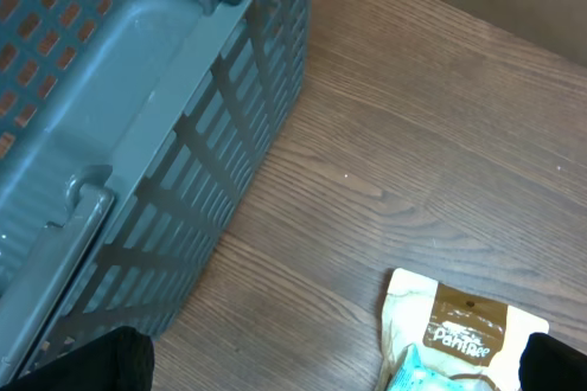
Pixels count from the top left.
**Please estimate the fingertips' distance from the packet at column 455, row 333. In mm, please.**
289

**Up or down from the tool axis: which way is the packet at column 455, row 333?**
down

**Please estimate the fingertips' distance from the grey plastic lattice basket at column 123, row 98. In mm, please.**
427

